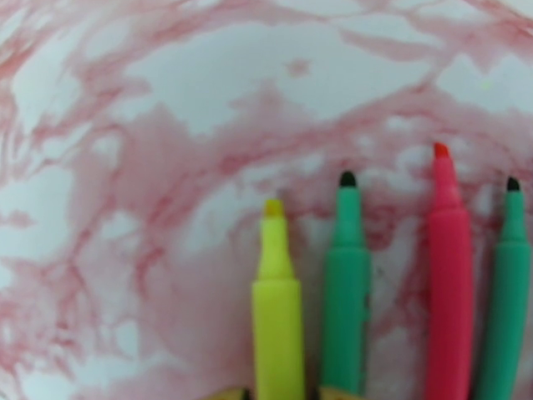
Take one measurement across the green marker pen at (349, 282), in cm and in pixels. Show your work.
Actual span ≈ 1.4 cm
Endpoints: (324, 282), (370, 283)
Span in the image = √((370 − 324)² + (283 − 282)²) = 46 px
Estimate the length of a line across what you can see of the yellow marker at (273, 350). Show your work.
Actual span ≈ 1.5 cm
Endpoints: (255, 351), (303, 349)
Span in the image = √((303 − 255)² + (351 − 349)²) = 48 px
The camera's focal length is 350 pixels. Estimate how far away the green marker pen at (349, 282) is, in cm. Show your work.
Distance from the camera = focal length × actual span / span in the image = 350 × 1.4 / 46 = 10.7 cm
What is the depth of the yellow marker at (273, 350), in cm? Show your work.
Distance from the camera = focal length × actual span / span in the image = 350 × 1.5 / 48 = 10.9 cm
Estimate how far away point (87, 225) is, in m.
0.12
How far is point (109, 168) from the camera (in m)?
0.13
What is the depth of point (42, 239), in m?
0.12
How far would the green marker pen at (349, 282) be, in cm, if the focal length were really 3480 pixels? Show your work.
Distance from the camera = focal length × actual span / span in the image = 3480 × 1.4 / 46 = 105.9 cm
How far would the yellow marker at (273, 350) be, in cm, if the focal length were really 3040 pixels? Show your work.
Distance from the camera = focal length × actual span / span in the image = 3040 × 1.5 / 48 = 95.0 cm
